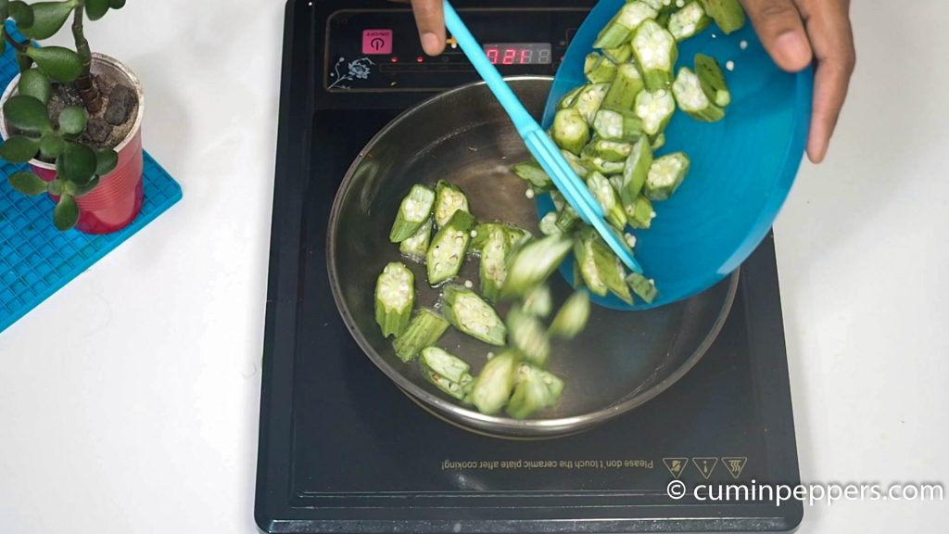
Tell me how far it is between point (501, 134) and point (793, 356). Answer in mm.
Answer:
202
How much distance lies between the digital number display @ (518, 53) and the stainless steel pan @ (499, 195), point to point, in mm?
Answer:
83
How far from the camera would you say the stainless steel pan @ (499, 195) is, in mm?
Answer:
802
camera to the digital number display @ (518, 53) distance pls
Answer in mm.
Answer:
815
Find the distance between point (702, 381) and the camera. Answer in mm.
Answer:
741
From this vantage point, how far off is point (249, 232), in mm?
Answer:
778
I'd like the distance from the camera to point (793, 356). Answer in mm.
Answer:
751
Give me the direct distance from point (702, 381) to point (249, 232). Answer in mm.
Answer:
255
